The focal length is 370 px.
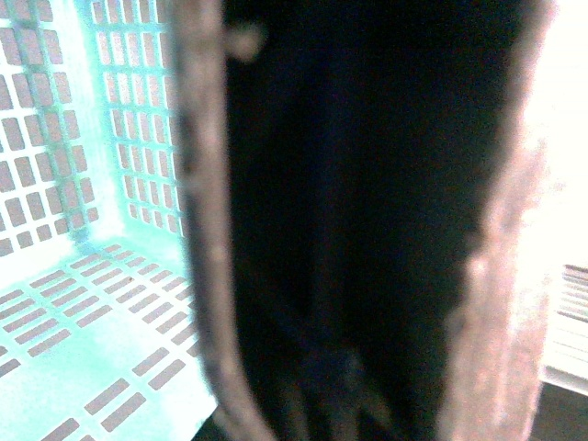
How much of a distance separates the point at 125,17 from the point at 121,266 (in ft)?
0.597

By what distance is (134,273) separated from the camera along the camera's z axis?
0.949ft

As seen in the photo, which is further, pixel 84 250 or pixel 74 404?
pixel 84 250

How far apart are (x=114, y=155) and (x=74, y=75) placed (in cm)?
6.2

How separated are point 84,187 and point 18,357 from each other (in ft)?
0.434

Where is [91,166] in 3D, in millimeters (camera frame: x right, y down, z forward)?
(-161, -47, 290)

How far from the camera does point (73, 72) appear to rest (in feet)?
0.849

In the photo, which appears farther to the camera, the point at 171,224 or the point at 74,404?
the point at 171,224

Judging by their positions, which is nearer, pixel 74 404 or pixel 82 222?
pixel 74 404

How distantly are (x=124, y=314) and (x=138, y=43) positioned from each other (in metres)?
0.186

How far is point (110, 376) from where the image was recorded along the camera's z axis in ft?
0.701

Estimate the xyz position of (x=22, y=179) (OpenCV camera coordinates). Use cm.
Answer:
(-19.2, -3.2, 25.6)

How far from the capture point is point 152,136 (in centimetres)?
27.5

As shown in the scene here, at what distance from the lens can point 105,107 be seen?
0.277 metres

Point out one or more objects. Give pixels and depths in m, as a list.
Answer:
- basket [93,304]: 0.258 m

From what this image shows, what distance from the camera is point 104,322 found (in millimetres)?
245

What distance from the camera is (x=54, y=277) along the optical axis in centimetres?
27.8

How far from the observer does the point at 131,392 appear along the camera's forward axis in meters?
0.205
